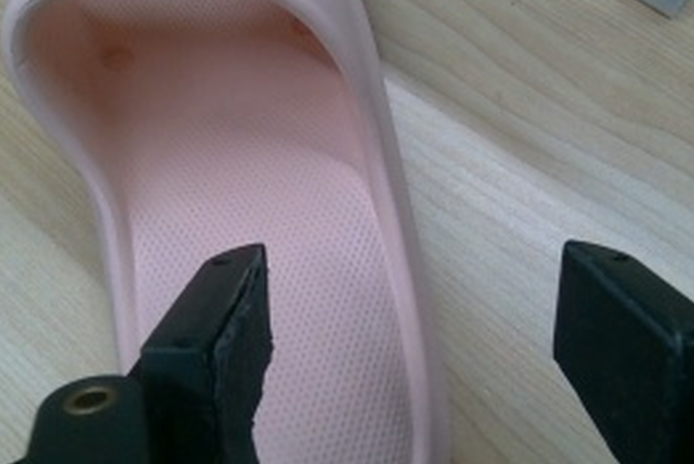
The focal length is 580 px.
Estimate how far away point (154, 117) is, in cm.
18.2
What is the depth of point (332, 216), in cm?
16.3
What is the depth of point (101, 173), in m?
0.155
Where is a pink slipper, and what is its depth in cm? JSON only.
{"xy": [194, 64], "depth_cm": 19.2}
